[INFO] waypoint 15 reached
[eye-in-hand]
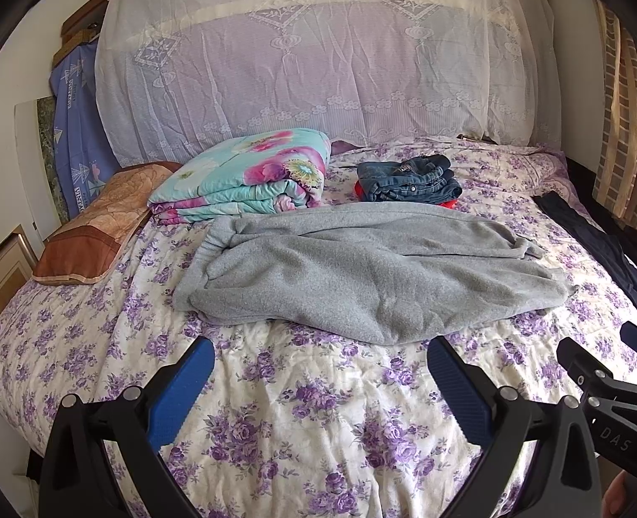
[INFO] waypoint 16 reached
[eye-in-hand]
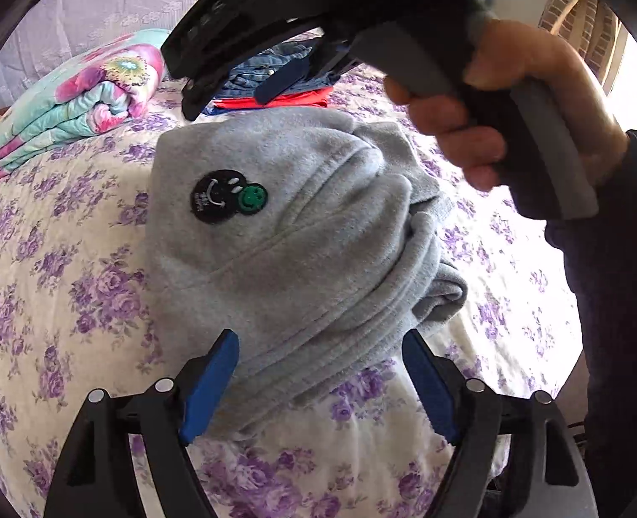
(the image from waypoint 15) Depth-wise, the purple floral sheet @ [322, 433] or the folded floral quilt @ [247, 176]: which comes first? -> Closer: the purple floral sheet
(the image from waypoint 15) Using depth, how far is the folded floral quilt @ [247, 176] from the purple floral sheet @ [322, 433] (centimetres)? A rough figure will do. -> It comes to 50 centimetres.
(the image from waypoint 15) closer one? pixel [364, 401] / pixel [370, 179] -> Pixel [364, 401] is nearer the lens.
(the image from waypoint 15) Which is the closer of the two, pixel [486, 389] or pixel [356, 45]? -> Pixel [486, 389].
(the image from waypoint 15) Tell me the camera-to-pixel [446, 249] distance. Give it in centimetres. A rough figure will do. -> Maybe 41 centimetres.
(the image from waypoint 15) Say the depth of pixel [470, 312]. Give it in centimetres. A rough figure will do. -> Maybe 29 centimetres.
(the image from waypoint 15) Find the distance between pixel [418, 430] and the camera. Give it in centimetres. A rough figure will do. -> It's 20 centimetres away.
